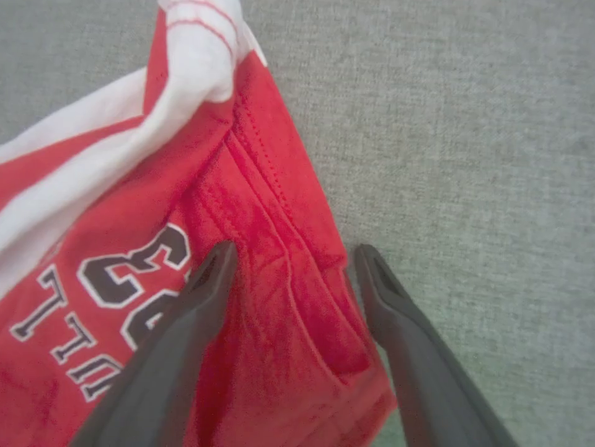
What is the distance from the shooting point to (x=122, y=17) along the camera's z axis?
123 mm

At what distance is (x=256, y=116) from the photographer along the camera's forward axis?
11.2 cm

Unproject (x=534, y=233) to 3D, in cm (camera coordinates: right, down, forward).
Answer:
(7.5, 0.3, 9.9)

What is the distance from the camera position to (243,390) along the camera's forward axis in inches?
3.88

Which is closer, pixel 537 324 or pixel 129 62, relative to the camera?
pixel 537 324

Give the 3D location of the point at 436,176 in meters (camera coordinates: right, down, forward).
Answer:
(0.046, -0.015, 0.104)

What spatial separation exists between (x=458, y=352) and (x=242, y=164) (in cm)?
9.4

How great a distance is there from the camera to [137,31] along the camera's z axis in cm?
12.1

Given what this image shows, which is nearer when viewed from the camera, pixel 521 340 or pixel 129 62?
pixel 521 340

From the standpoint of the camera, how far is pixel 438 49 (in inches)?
4.27

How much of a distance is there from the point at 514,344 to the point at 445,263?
0.03 metres

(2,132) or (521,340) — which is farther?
(2,132)

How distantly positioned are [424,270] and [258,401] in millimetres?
68

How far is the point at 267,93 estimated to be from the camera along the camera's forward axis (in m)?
0.11

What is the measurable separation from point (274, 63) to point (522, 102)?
3.40 inches

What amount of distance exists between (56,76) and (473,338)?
186 millimetres

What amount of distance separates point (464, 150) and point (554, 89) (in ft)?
0.12

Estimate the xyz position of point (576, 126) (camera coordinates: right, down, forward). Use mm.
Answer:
(91, -32, 101)

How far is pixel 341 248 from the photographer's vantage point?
0.347 ft

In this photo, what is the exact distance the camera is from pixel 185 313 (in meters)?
0.07

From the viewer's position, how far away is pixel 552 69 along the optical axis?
0.10 metres
